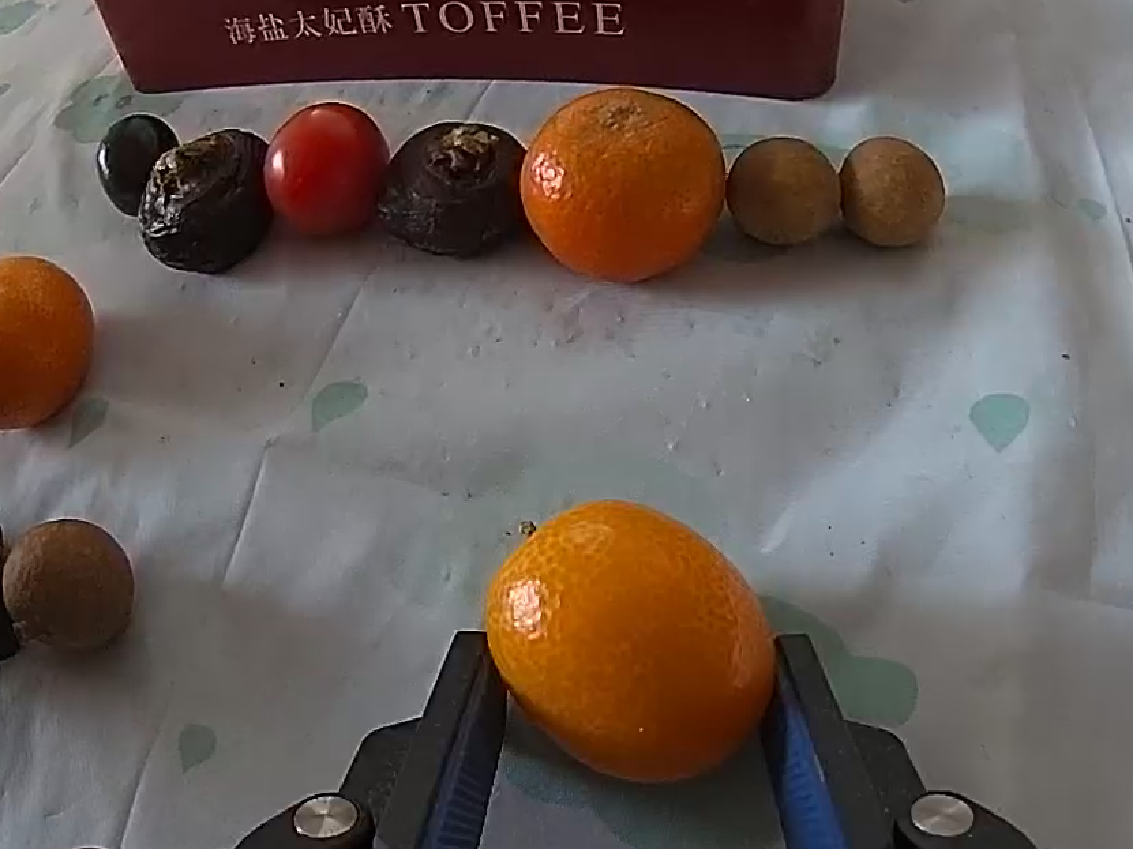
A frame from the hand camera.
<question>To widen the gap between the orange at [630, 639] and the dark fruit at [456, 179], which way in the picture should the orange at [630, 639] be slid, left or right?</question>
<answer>right</answer>
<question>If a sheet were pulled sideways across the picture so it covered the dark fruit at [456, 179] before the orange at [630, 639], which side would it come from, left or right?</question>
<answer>left</answer>
